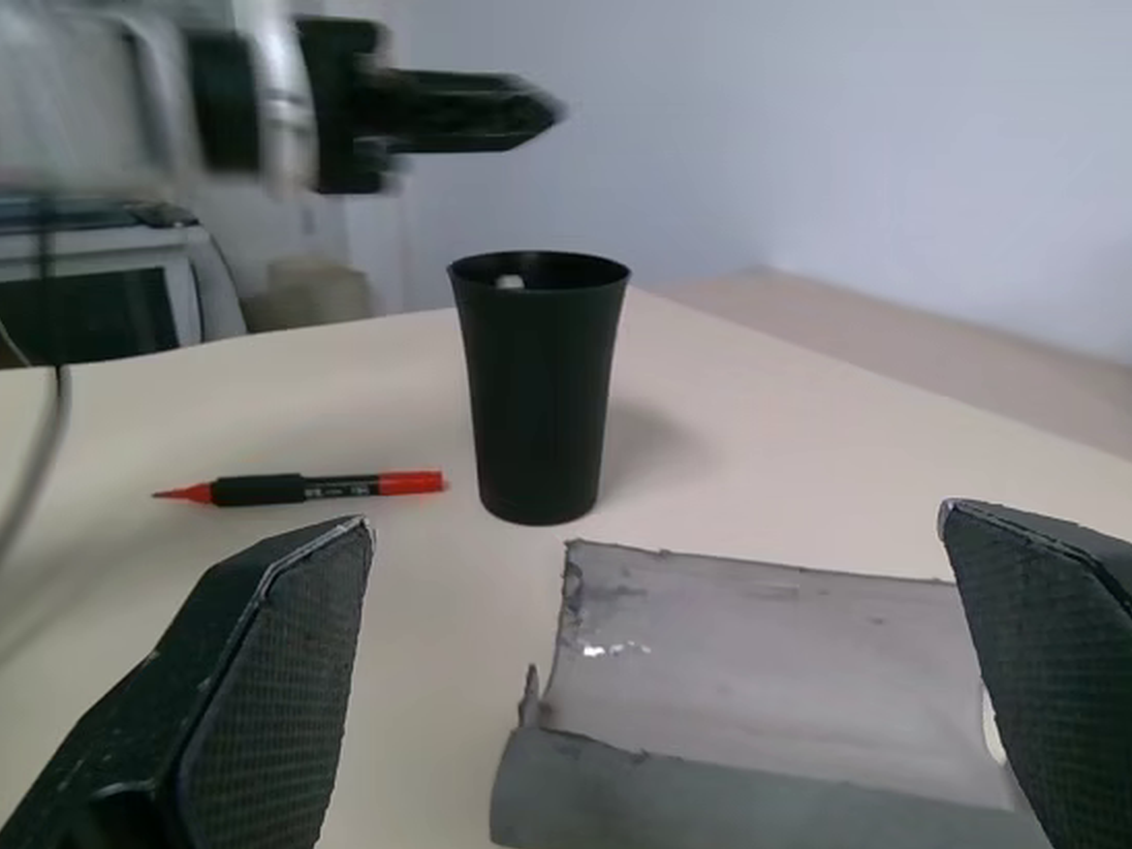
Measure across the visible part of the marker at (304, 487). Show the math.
Physical size ≈ 14.1 cm
Opposite edges: (153, 496), (442, 480)
Size in pixels = sqrt((442 - 153)^2 + (496 - 480)^2) = 289 px
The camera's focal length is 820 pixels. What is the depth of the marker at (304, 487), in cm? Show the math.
Depth = focal length * physical size / size in pixels = 820 * 14.1 / 289 = 40.0 cm
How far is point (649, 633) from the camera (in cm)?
29.8
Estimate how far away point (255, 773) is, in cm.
6.7
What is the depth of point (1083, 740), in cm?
7.2
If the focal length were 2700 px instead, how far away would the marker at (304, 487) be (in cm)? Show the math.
Depth = focal length * physical size / size in pixels = 2700 * 14.1 / 289 = 131.7 cm
